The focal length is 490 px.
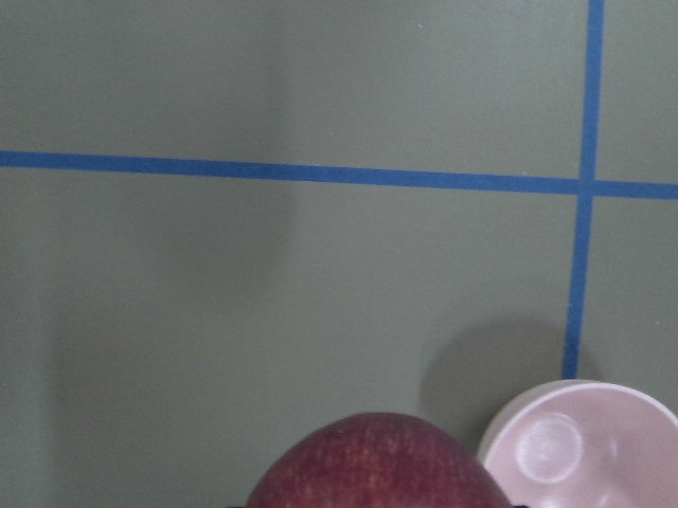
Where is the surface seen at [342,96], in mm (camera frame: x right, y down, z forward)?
(2, -98, 302)

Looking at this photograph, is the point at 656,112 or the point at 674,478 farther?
the point at 656,112

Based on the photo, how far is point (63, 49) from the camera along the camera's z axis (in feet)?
0.991

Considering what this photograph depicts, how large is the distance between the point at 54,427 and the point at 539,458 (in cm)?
30.7

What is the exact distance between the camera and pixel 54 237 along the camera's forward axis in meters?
0.305

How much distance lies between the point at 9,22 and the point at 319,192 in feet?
0.717

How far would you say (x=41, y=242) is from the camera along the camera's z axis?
0.306 meters

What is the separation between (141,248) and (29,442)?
0.145 meters

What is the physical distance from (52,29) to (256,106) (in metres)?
0.135

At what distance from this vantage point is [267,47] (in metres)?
0.301

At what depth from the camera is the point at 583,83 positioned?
0.300m

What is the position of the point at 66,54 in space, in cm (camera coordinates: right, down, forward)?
(-16.8, -12.5, 30.2)

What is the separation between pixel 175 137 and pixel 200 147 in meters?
0.017

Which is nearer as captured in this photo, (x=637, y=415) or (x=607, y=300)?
(x=637, y=415)

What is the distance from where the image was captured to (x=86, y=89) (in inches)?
11.89

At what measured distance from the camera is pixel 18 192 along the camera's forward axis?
0.304m

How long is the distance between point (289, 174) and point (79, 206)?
5.19 inches

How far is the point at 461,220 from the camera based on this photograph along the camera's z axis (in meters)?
0.306

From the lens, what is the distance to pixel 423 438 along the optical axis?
0.163 m

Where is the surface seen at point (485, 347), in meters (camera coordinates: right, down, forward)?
(0.092, 0.058, 0.310)
